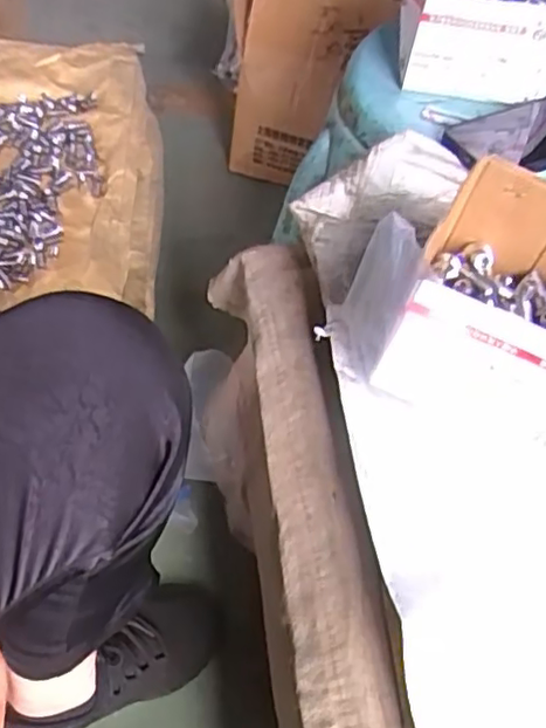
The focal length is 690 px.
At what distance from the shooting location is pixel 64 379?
324 mm

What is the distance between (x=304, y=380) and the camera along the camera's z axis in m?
0.49

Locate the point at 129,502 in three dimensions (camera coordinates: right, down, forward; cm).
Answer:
(-7.5, 7.2, 34.8)

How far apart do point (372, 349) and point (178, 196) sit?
0.84 m

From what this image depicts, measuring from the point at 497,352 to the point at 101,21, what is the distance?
1.41 metres

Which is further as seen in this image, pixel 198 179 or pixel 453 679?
pixel 198 179

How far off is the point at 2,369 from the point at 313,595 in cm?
21.5

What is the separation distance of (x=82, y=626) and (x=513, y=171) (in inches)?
15.60

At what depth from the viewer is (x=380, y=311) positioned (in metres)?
0.43

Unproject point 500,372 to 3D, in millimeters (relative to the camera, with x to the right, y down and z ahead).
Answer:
(123, 8, 402)

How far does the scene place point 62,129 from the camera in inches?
47.62

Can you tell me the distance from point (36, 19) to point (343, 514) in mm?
1483

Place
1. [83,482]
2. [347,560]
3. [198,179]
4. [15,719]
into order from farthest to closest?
[198,179]
[15,719]
[347,560]
[83,482]

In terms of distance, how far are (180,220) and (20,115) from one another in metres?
0.33

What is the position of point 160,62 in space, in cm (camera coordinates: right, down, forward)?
(-22.7, -56.8, 146.7)

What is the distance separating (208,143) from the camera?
1.26m

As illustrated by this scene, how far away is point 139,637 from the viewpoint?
58.9cm

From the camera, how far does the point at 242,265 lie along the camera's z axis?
59.1cm

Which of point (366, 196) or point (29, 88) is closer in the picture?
point (366, 196)

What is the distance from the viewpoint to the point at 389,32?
29.65 inches

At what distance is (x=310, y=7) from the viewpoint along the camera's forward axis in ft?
3.23

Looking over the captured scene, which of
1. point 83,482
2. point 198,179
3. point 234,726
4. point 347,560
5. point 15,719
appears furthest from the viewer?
point 198,179

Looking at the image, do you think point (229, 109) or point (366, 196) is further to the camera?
point (229, 109)
